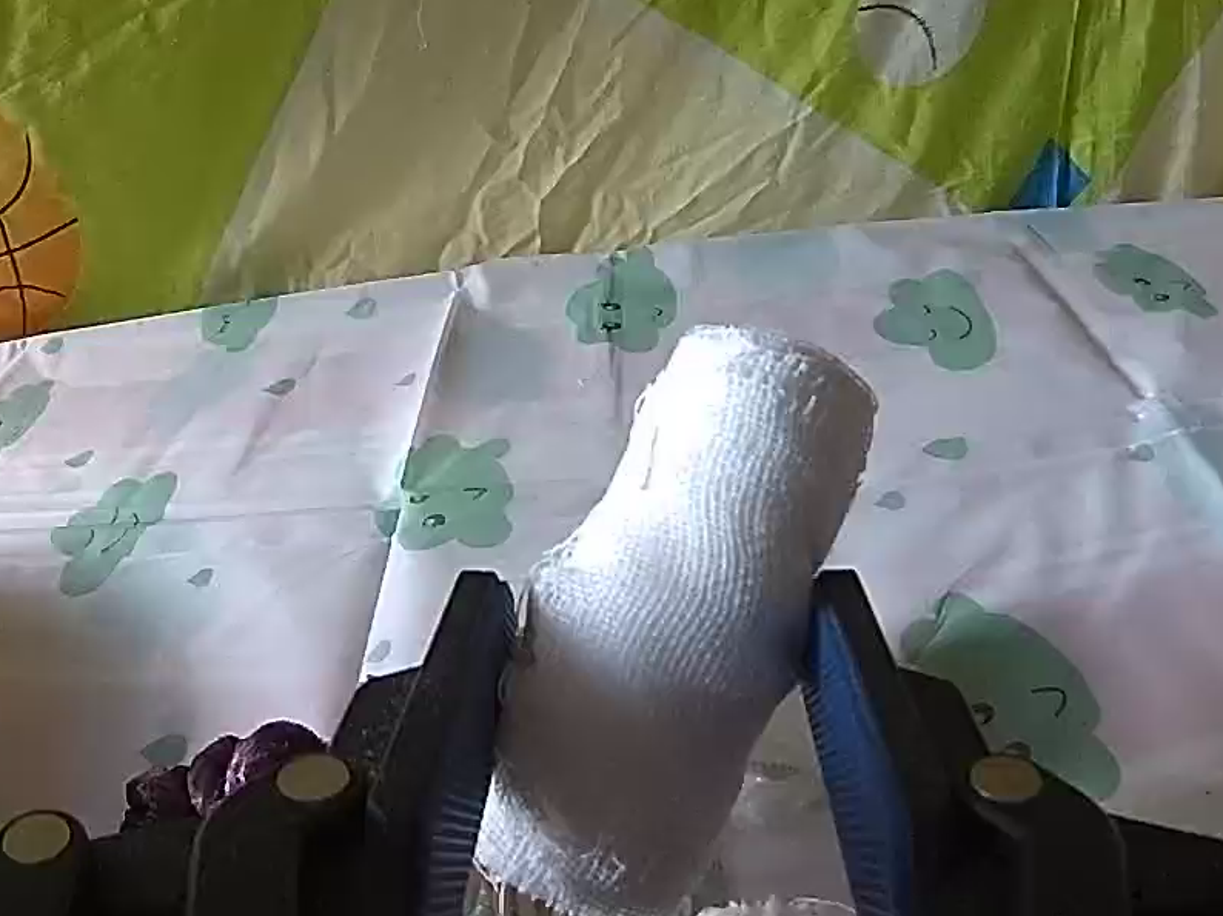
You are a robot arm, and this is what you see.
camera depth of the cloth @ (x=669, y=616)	4.0 in
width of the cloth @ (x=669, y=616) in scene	1.3 in
